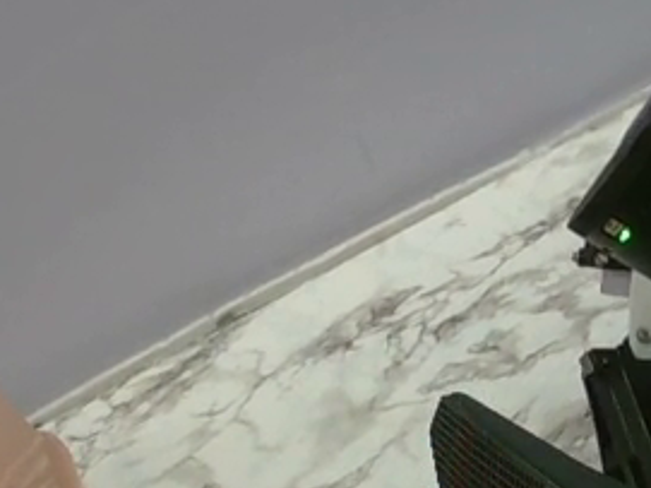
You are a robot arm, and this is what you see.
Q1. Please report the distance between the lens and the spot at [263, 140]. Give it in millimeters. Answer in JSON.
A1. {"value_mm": 704}

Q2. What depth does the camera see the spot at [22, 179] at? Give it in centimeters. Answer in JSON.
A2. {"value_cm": 66.9}

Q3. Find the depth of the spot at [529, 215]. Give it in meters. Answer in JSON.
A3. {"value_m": 0.689}

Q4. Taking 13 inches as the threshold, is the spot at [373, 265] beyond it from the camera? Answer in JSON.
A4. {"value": true}

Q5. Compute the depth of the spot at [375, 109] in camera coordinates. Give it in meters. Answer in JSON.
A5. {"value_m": 0.717}

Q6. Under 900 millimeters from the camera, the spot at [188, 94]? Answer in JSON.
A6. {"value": true}

